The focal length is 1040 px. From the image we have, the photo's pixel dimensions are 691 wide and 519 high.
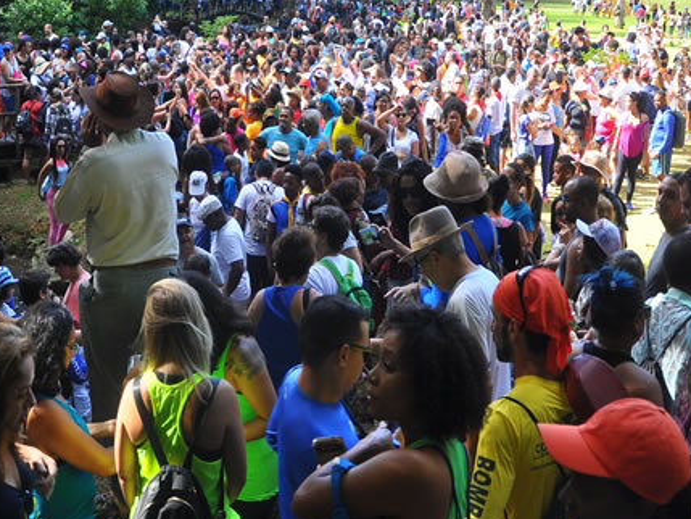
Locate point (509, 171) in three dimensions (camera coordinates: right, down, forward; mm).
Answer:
(1172, -629, 7418)

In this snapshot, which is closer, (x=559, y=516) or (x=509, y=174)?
(x=559, y=516)

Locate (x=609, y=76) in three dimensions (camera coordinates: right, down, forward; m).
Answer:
(4.84, -3.35, 18.96)

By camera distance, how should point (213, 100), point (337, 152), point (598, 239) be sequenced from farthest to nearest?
point (213, 100)
point (337, 152)
point (598, 239)

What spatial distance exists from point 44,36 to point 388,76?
10295 mm

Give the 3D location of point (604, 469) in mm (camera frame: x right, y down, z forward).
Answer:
(538, 434, 2208)

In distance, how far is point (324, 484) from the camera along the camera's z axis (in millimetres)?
2508

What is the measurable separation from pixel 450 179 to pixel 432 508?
3.19m

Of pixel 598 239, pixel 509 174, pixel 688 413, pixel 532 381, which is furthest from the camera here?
pixel 509 174

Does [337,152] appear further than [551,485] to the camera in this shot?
Yes

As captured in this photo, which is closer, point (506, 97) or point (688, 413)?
point (688, 413)

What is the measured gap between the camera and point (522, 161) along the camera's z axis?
7587 mm

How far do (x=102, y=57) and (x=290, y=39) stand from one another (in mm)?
6418

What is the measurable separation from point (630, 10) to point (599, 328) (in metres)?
46.2

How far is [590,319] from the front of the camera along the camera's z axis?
330 centimetres

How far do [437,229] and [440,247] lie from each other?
74 mm

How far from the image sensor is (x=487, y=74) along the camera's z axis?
1587 centimetres

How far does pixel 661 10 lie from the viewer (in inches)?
1694

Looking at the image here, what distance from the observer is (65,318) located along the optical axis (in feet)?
11.8

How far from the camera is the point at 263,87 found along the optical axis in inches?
542

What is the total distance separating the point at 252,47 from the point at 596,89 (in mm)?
7317

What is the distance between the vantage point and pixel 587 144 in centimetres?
1439

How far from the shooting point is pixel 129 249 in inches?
186
